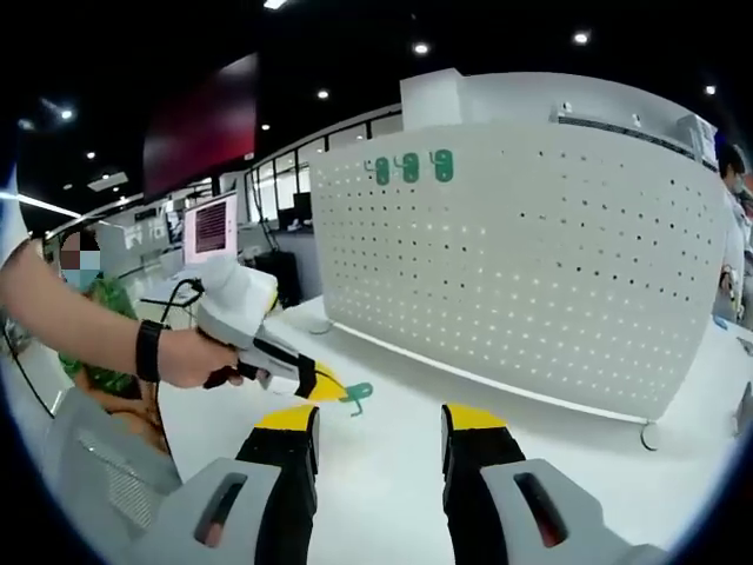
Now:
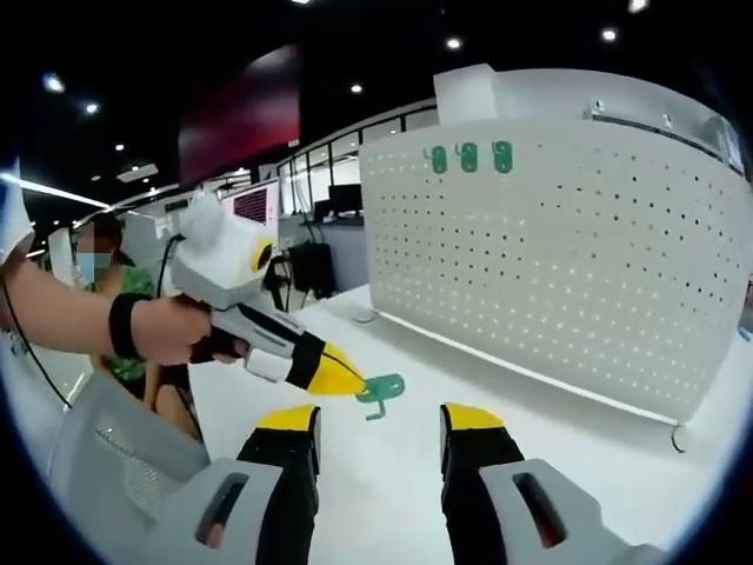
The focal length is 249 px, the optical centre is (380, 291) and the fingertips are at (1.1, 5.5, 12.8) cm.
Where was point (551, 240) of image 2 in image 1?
[508, 249]
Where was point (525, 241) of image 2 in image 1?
[476, 251]
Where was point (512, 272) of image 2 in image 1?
[462, 281]
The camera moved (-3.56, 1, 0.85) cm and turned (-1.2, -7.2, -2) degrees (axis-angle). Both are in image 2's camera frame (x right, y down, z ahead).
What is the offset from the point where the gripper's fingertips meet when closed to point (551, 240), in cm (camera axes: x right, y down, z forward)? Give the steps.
In image 1: (508, 249)
Lens distortion: too large to triangulate
Estimated depth ≈ 25.5 cm
Right of the camera ≈ 21.4 cm
Down from the camera ≈ -6.4 cm
From the fingertips = (right, down, depth) − fingertips = (21.4, -6.4, 25.5) − (1.1, 5.5, 12.8) = (20.3, -11.9, 12.7) cm
Is that point where the fingertips would close? no
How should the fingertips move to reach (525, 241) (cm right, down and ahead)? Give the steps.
In image 1: (476, 251)
Lens distortion: too large to triangulate
Estimated depth ≈ 28.3 cm
Right of the camera ≈ 19.0 cm
Down from the camera ≈ -6.5 cm
From the fingertips = (right, down, depth) − fingertips = (19.0, -6.5, 28.3) − (1.1, 5.5, 12.8) = (17.9, -12.0, 15.5) cm
Is that point where the fingertips would close? no
